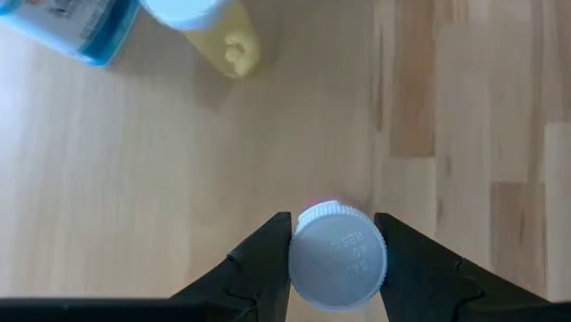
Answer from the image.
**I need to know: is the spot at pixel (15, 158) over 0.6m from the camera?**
no

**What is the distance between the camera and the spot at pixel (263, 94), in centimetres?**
Around 31.3cm.

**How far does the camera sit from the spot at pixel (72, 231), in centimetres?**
I'd say 33.0cm.

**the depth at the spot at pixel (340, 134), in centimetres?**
Around 30.0cm.

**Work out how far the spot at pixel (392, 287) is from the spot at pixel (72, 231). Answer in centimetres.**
Approximately 33.2cm.

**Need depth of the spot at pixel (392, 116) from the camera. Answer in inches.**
Its depth is about 11.6in.

